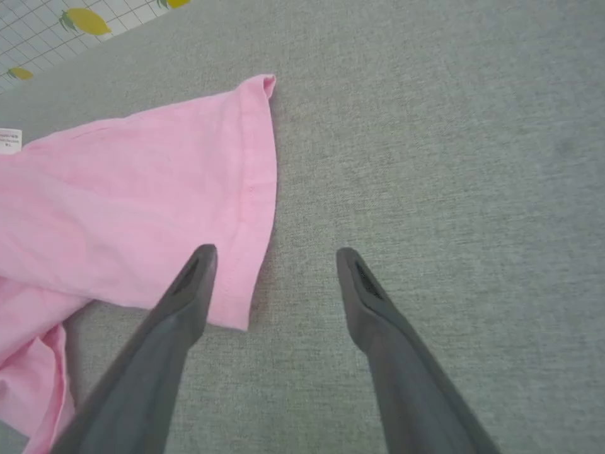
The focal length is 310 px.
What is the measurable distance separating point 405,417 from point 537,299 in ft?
0.30

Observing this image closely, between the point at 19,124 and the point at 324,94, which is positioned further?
the point at 19,124

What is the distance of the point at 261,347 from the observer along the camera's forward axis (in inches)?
5.63

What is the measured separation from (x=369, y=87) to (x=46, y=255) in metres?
0.22

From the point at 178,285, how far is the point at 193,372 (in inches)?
3.45

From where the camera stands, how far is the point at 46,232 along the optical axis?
17.9 cm

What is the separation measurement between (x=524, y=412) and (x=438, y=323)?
0.04 m

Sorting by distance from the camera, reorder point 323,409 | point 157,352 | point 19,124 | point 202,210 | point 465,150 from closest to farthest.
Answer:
point 157,352 < point 323,409 < point 465,150 < point 202,210 < point 19,124

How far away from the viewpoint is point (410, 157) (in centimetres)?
15.7

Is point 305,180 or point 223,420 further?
point 305,180

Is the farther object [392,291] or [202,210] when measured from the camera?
[202,210]

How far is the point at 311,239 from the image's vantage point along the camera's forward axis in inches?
6.06

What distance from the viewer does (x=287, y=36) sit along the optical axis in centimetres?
22.0

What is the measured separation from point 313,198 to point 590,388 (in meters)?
0.12

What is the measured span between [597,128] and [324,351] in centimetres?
15.0

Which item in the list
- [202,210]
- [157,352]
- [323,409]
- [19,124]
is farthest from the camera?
[19,124]

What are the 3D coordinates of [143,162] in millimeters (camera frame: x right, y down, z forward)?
(-107, -44, 198)

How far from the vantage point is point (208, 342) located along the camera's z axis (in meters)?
0.15

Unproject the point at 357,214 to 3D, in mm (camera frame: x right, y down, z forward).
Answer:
(26, -6, 153)

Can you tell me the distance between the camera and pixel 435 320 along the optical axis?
0.13m

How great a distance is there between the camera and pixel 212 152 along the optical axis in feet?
0.61

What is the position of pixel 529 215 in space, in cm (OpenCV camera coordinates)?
(9.1, -0.4, 13.5)

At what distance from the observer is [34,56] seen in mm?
792
